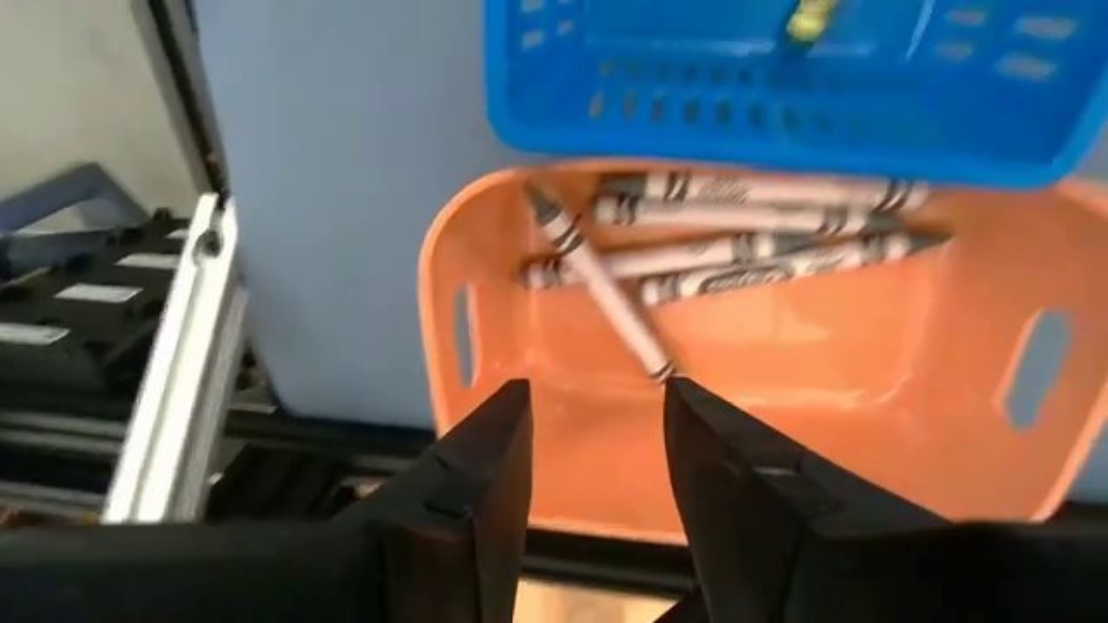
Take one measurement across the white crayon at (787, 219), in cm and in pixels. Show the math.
Real size ≈ 8.8 cm
Opposite edges: (594, 209), (900, 225)
Size in the image = √((900 - 594)² + (225 - 209)²) = 306 px
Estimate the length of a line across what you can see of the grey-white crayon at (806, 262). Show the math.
Real size ≈ 8.9 cm
Opposite edges: (641, 293), (948, 236)
Size in the image = √((948 - 641)² + (293 - 236)²) = 312 px
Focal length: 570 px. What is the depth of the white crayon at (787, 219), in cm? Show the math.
Depth = focal length × real size / size in the image = 570 × 8.8 / 306 = 16.4 cm
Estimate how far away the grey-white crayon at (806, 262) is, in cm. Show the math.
Depth = focal length × real size / size in the image = 570 × 8.9 / 312 = 16.3 cm
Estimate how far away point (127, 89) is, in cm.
109.8
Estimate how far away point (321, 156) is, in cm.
18.7
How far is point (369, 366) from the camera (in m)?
0.229
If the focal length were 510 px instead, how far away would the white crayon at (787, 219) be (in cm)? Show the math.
Depth = focal length × real size / size in the image = 510 × 8.8 / 306 = 14.7 cm
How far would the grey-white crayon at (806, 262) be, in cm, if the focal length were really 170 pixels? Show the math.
Depth = focal length × real size / size in the image = 170 × 8.9 / 312 = 4.8 cm
